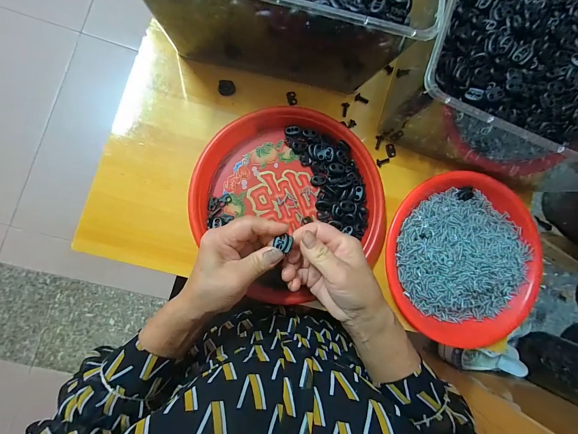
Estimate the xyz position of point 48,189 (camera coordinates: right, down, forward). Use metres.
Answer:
(-0.735, -0.084, 0.836)

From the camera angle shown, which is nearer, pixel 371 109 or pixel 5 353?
pixel 371 109

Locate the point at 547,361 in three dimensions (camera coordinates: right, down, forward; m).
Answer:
(0.797, 0.445, 0.845)

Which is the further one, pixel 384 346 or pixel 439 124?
pixel 439 124

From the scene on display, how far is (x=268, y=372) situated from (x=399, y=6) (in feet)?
1.236

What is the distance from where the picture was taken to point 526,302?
15.35 inches

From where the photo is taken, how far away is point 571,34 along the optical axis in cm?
35.5

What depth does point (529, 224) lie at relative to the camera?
0.388 metres

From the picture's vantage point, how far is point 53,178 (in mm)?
840

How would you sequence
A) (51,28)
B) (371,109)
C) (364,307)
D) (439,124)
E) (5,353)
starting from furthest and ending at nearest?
(51,28)
(5,353)
(371,109)
(439,124)
(364,307)

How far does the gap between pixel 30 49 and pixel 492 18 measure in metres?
1.593

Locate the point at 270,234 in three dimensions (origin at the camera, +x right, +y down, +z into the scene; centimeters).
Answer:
(-1.8, 1.7, 26.8)

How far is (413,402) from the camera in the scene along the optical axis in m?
0.285

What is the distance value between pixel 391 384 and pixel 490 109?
13.61 inches

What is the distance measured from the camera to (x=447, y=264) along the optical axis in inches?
13.94

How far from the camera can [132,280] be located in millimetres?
962

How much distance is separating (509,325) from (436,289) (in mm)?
137

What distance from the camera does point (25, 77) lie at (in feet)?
3.765

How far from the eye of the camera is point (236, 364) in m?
0.233

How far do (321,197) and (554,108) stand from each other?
0.327 meters

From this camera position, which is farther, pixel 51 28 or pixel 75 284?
pixel 51 28

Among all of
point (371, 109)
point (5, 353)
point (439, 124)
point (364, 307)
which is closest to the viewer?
point (364, 307)

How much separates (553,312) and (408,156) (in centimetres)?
99.2
